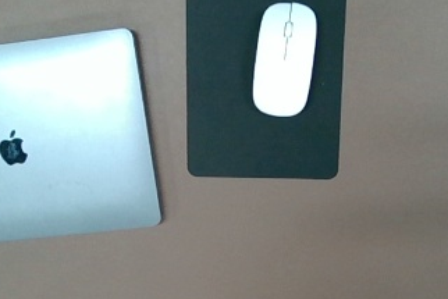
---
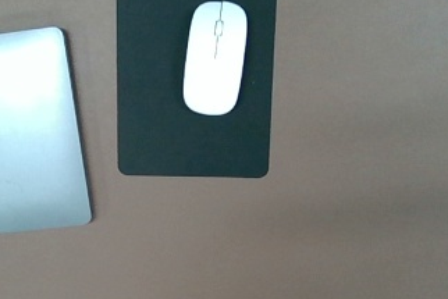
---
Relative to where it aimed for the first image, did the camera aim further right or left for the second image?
Right.
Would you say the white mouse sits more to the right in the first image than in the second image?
Yes.
